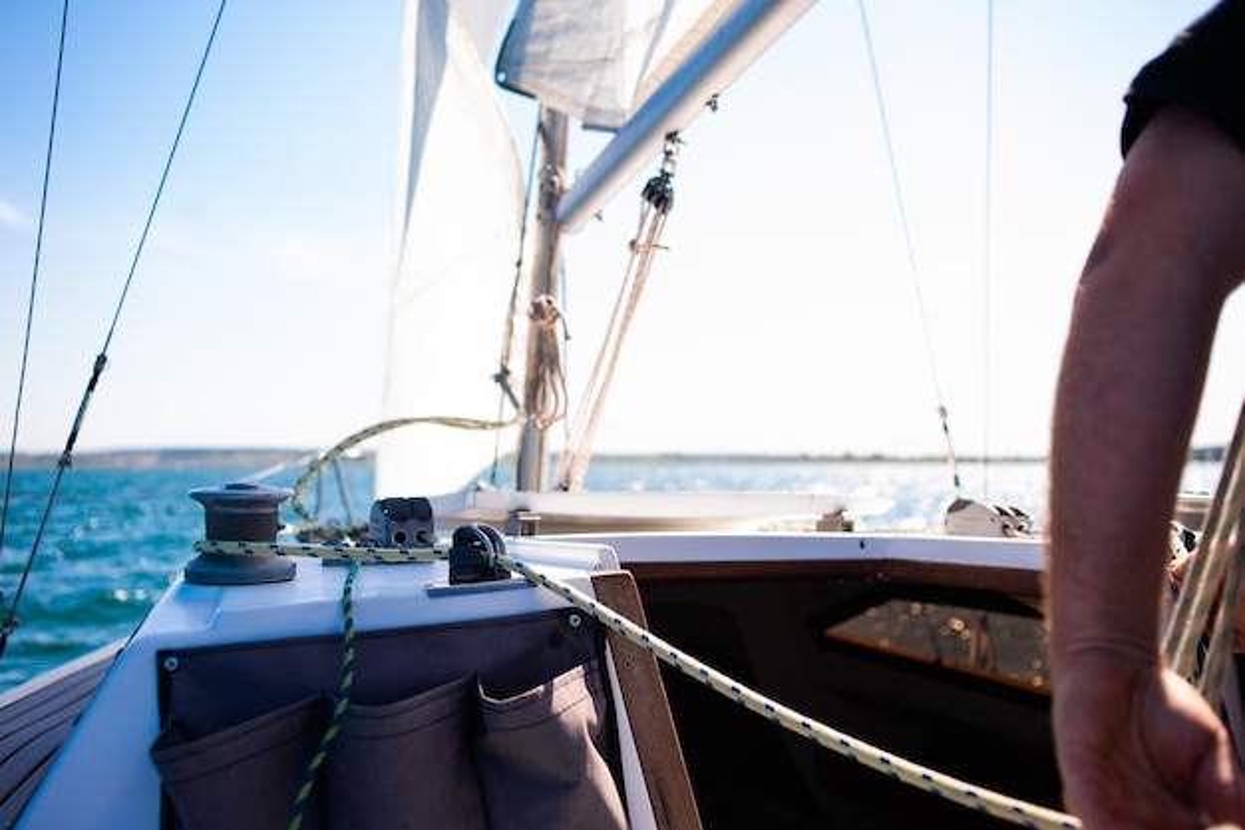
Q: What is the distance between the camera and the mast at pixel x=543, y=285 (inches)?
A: 119.5 in.
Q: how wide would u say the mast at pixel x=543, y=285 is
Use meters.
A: 0.081 m.
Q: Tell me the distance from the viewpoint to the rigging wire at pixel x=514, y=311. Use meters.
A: 3.112 m.
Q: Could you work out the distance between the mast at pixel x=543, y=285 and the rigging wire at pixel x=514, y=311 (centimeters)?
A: 15.3 cm.
